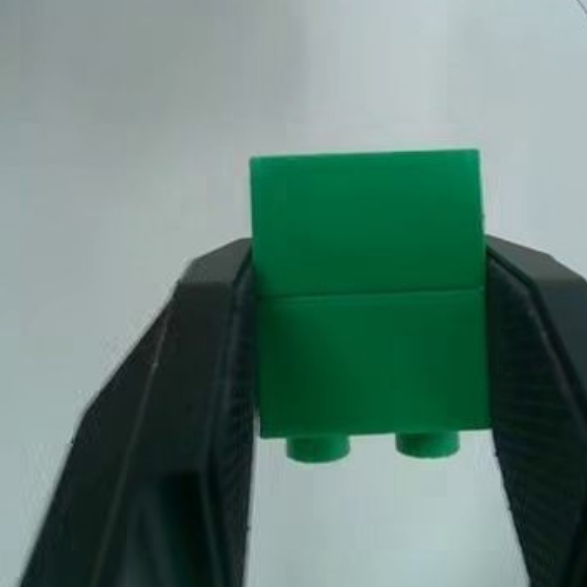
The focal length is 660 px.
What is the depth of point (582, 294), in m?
0.073
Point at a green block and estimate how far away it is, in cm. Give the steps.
Position in the image: (346, 224)
Opposite edges: (251, 227), (481, 219)
Span in pixels = √((481 − 251)² + (227 − 219)²) = 230 px
Real span ≈ 3.0 cm
Depth = focal length × real span / span in pixels = 660 × 3.0 / 230 = 8.6 cm
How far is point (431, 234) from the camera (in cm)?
8.6
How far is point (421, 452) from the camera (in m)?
0.090
